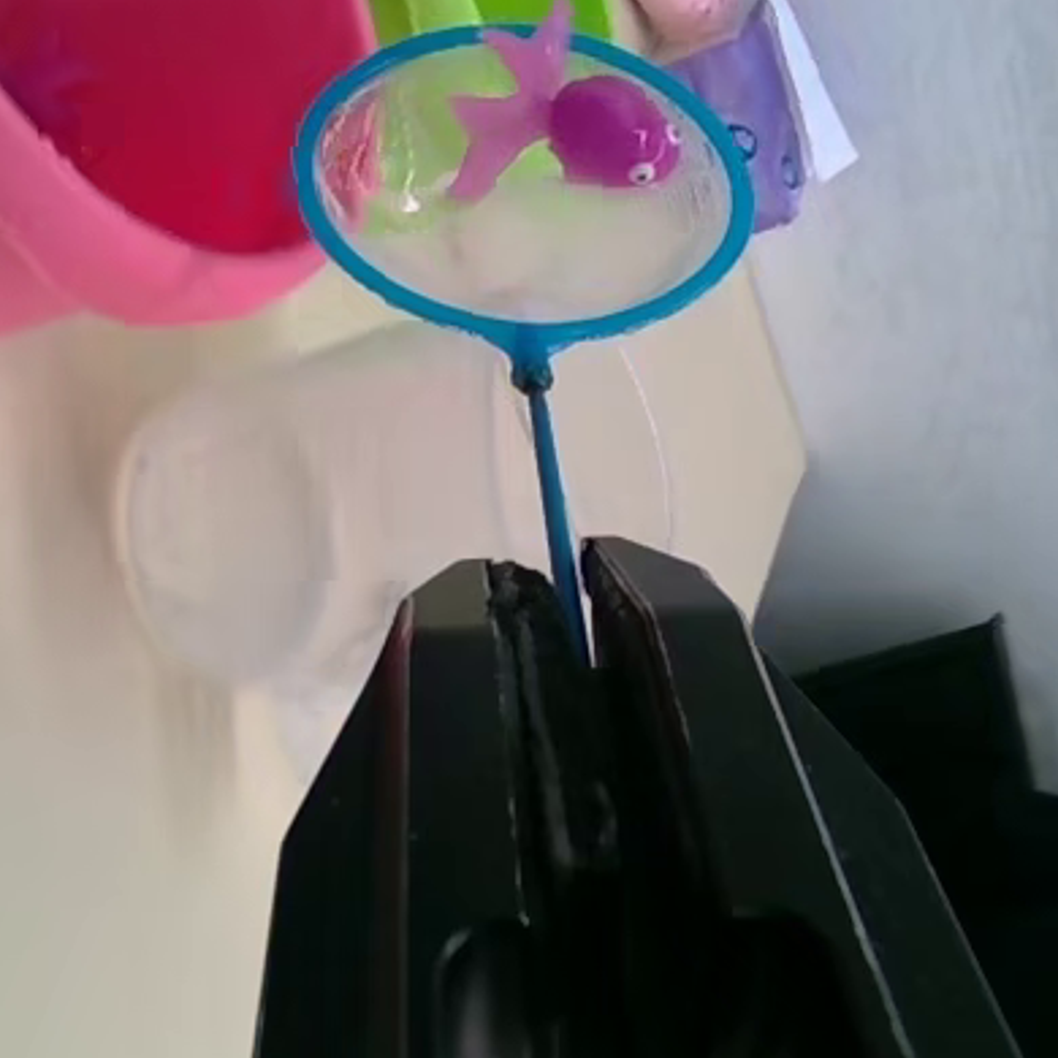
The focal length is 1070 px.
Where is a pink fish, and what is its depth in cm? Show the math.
Position in the image: (565, 134)
Edges: (452, 105), (644, 90)
Size in the image = √((644 − 452)² + (105 − 90)²) = 193 px
Physical size ≈ 3.3 cm
Distance = focal length × physical size / size in the image = 1070 × 3.3 / 193 = 18.3 cm
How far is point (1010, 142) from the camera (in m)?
0.685
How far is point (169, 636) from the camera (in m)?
0.249
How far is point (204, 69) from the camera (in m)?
0.214
